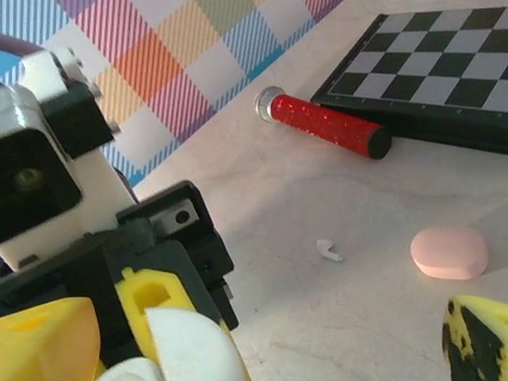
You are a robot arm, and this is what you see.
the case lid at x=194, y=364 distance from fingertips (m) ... 0.025
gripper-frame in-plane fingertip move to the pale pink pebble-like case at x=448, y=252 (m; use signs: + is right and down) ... (0.148, 0.173)
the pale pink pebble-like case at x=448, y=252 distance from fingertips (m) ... 0.327
